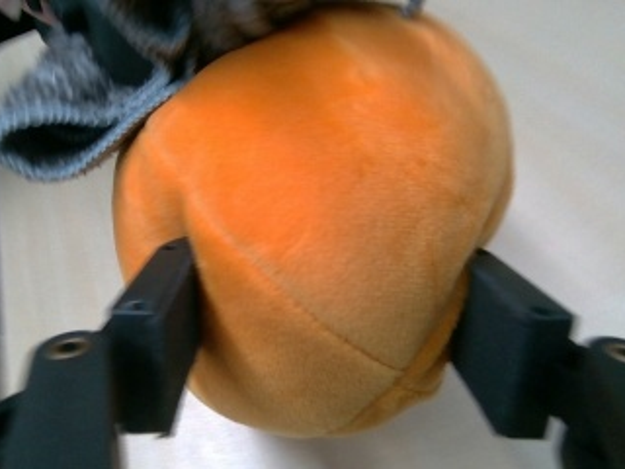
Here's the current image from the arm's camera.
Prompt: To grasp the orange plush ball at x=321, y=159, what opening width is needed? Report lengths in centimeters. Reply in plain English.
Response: For the orange plush ball at x=321, y=159, the width is 7.0 centimeters.

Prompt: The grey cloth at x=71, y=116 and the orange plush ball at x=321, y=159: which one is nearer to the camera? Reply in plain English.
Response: For the grey cloth at x=71, y=116 versus the orange plush ball at x=321, y=159, closer to the camera is the orange plush ball.

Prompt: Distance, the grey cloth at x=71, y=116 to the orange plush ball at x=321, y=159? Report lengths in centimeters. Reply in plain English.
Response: The straight-line distance between the grey cloth at x=71, y=116 and the orange plush ball at x=321, y=159 is 6.6 centimeters.

